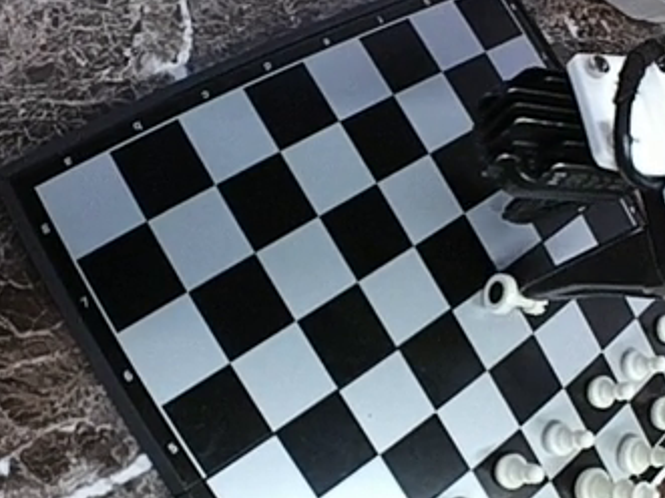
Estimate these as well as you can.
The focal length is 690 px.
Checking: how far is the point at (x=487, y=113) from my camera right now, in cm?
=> ~20cm
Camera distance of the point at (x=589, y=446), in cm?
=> ~29cm
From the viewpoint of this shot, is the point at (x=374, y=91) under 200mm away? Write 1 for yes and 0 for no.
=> 0
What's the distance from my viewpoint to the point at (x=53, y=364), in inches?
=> ~10in
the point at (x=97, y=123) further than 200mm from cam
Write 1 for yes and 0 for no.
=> 1
